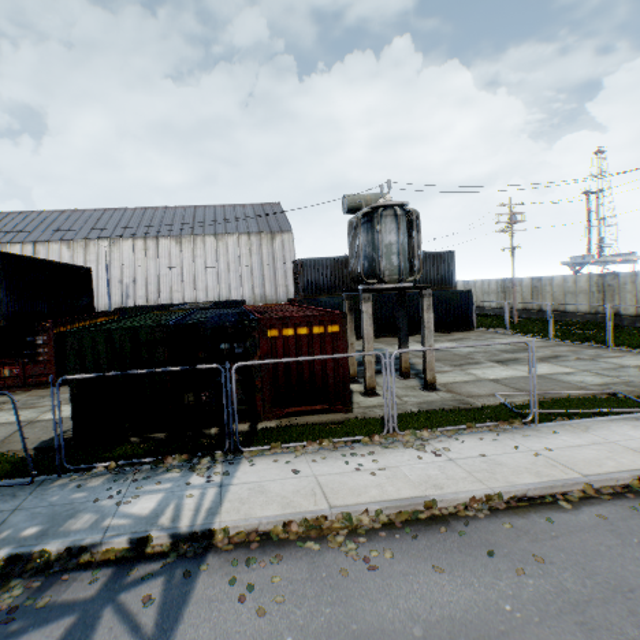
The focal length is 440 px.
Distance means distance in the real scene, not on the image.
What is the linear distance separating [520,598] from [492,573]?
0.49 m

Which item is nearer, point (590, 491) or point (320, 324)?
point (590, 491)

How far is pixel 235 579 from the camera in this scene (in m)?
6.12

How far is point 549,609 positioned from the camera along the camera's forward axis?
18.3ft

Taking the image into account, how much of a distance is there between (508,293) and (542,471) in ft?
121

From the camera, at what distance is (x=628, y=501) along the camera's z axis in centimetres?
811

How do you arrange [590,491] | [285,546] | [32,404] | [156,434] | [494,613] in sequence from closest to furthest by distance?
[494,613], [285,546], [590,491], [156,434], [32,404]

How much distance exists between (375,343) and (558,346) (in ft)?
32.3

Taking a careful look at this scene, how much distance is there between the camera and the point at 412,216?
16029 millimetres

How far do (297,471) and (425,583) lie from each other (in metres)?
3.54

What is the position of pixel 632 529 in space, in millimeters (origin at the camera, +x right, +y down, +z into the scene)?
(4734, 3197, 7225)

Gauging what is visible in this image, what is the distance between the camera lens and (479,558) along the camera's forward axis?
21.5 feet

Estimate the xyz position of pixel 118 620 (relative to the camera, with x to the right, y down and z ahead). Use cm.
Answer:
(-253, 373, 536)

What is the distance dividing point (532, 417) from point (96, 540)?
10733mm

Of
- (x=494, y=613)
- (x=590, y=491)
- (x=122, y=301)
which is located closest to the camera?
(x=494, y=613)

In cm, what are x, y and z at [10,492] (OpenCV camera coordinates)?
(-629, 350, 846)

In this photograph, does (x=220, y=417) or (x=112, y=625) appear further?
(x=220, y=417)

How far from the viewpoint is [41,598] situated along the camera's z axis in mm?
5745

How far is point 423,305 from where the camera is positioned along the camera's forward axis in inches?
603

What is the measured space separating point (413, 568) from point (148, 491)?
5085mm

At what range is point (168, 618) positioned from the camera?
5.39m

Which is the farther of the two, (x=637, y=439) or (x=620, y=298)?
(x=620, y=298)

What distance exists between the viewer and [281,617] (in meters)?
5.42
